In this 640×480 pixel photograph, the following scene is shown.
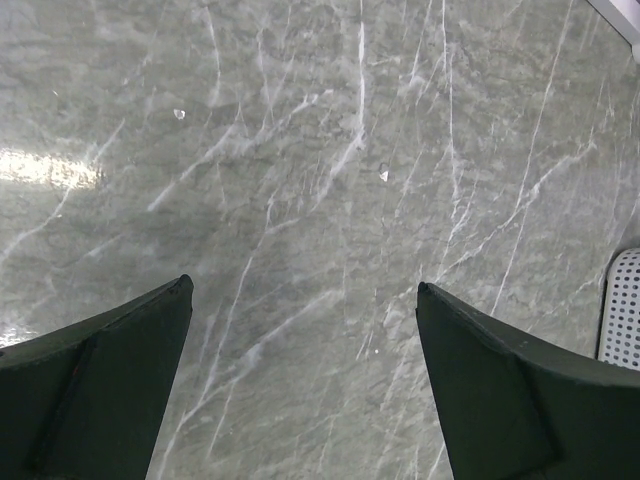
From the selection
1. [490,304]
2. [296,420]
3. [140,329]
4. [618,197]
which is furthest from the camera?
[618,197]

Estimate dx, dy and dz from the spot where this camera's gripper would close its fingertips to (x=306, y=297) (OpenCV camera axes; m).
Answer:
(-0.004, 0.027, 0.167)

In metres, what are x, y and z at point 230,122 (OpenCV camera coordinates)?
(-0.062, -0.084, 0.273)

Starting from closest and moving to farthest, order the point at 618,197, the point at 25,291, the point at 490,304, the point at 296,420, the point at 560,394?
the point at 560,394 < the point at 25,291 < the point at 296,420 < the point at 490,304 < the point at 618,197

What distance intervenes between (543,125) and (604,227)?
8.26 inches

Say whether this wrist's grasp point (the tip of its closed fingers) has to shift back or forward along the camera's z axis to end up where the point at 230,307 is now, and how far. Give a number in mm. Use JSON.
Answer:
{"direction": "forward", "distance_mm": 136}

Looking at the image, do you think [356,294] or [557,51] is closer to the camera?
[356,294]

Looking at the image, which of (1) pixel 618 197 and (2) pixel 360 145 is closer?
(2) pixel 360 145

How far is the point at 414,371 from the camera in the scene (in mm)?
386

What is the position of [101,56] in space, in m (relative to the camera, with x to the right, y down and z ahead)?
(-0.129, -0.111, 0.231)

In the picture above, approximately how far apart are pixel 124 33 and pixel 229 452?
29.7 centimetres

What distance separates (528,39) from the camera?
17.07 inches

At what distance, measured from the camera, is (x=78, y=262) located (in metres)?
0.234

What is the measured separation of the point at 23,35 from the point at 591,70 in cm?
60.5

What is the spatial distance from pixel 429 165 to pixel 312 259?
15.2cm

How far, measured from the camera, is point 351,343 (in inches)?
13.52

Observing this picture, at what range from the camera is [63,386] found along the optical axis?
0.249ft

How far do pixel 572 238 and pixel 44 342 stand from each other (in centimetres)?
58.7

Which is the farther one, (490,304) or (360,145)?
(490,304)

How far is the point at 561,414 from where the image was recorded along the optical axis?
0.060 metres

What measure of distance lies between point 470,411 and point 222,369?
0.223 meters

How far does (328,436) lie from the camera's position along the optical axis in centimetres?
34.0

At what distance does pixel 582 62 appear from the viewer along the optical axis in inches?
19.39

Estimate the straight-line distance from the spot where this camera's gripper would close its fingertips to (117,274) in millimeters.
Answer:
154

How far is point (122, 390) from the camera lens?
0.098 m

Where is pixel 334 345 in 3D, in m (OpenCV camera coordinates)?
(0.014, 0.088, 0.334)

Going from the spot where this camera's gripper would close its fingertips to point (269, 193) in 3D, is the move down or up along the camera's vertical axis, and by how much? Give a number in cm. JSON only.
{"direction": "up", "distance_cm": 5.4}
